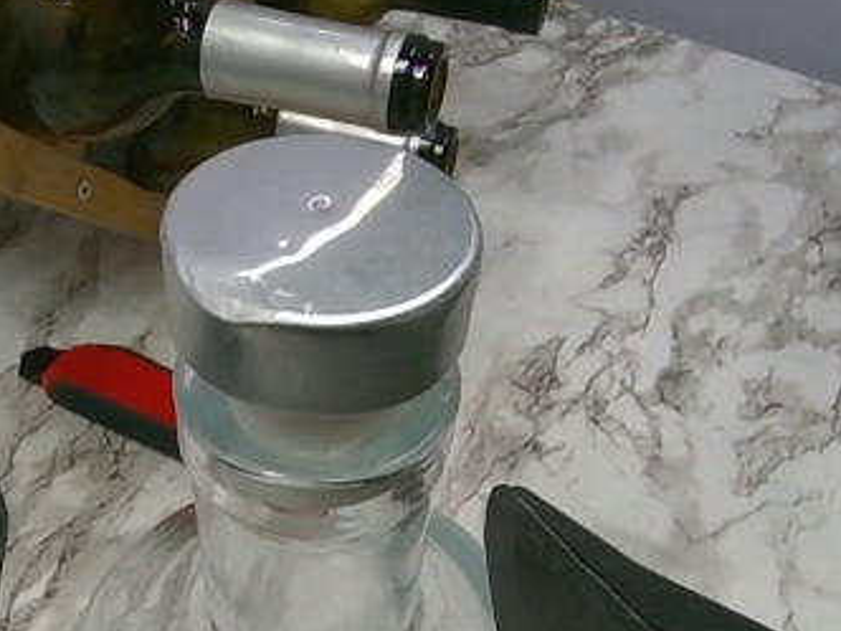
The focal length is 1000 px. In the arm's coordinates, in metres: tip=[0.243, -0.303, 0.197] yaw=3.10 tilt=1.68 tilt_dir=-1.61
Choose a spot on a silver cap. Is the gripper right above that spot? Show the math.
Silver cap: at (320, 252)
Going straight down, the gripper lands at: (242, 510)
Error right in the image ≈ 0.010 m
Error up in the image ≈ -0.016 m, after correcting for the viewing angle (in raw pixels, the point is above the landing spot)
Image right, in the arm's axes = (cos(yaw), sin(yaw)) = (cos(3.10), sin(3.10)) = (-0.999, 0.042)
Image up, in the arm's axes = (-sin(yaw), cos(yaw)) = (-0.042, -0.999)
Move = error right × image right + error up × image up = 0.010 × (-0.999, 0.042) + (-0.016) × (-0.042, -0.999) = (-0.009, 0.016) m
New position = tip + move = (0.243, -0.303) + (-0.009, 0.016) = (0.234, -0.287) m
Length of the move = √((-0.009)² + 0.016²) = 0.018 m
Lined up (within 0.02 m)? 0.018 < 0.02, so yes
